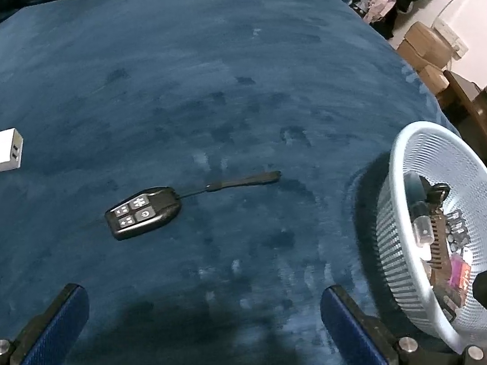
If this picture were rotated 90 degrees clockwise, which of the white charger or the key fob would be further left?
the key fob
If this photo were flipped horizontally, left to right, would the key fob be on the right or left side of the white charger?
left
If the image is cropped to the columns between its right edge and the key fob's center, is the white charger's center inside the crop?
no
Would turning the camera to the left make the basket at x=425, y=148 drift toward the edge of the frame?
yes
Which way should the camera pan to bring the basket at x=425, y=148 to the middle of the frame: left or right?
right
